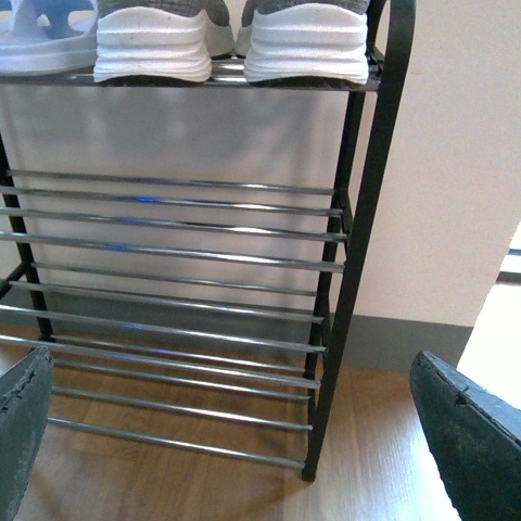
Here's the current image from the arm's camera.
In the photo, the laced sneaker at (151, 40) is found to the left of the gripper.
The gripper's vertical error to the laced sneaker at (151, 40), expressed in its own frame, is 2.1 inches up.
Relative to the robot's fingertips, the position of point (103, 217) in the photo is higher.
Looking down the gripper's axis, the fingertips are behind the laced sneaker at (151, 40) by 11.5 inches.
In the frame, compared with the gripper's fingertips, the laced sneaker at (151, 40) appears higher.
